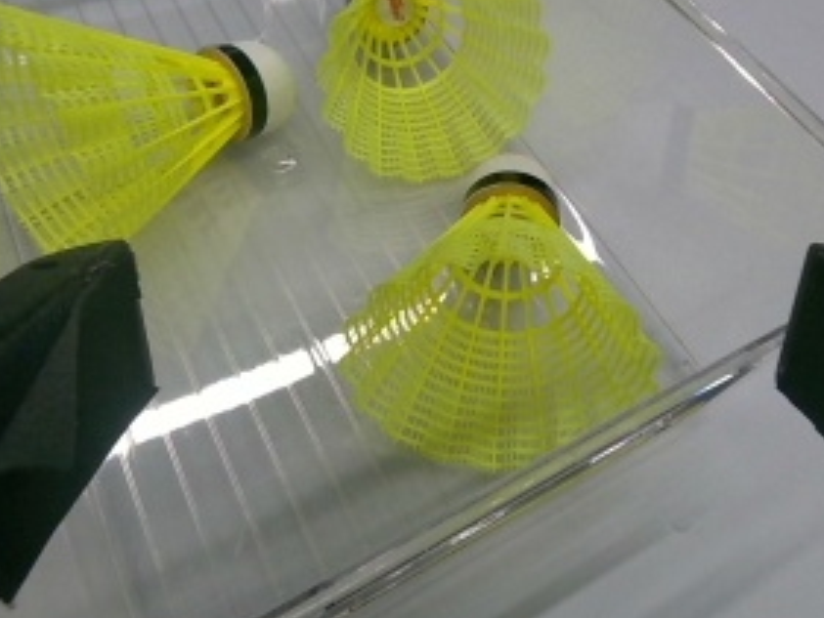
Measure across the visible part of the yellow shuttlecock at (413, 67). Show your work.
Real span ≈ 6.1 cm
Edges: (321, 67), (541, 67)
Span in pixels = 541 − 321 = 220 px
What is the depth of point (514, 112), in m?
0.18
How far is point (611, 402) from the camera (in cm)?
16.6
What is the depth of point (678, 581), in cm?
14.9
